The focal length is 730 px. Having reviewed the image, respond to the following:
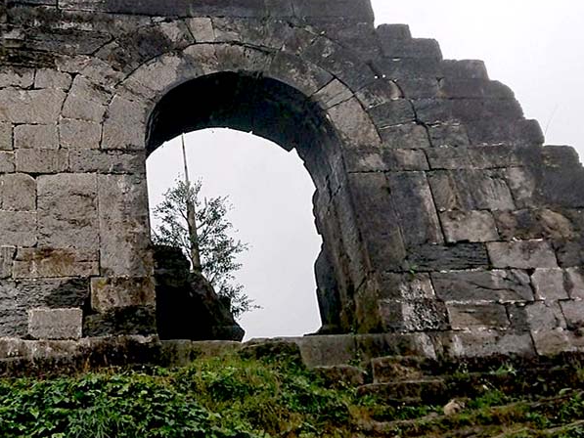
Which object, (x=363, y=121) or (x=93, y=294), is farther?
(x=363, y=121)

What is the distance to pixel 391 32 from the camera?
8.24 m

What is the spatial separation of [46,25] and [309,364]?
13.9ft

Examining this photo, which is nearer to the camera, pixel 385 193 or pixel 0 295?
pixel 0 295

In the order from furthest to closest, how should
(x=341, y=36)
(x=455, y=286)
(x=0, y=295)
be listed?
(x=341, y=36), (x=455, y=286), (x=0, y=295)

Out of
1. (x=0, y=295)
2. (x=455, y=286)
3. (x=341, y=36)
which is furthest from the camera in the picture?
(x=341, y=36)

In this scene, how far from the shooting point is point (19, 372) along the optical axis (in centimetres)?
550

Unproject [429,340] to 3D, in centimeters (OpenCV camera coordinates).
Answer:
(116, 104, 650)

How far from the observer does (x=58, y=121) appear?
21.9 ft

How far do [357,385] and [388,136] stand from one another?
2.69 metres

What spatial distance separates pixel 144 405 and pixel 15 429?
861 mm

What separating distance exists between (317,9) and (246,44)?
107cm

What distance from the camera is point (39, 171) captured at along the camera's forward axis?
638cm

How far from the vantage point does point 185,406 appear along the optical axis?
16.6ft

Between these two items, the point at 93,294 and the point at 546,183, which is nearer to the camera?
the point at 93,294

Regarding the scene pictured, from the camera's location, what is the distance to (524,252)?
280 inches

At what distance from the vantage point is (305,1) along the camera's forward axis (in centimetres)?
826

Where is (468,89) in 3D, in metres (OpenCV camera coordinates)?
(1.85, -1.39, 8.02)

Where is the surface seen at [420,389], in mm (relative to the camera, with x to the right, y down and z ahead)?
(986, 1333, 5972)

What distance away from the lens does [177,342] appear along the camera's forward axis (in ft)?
20.4

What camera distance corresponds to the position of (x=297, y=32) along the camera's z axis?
7.99m

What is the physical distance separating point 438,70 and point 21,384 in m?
5.38

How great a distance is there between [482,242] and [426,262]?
607mm
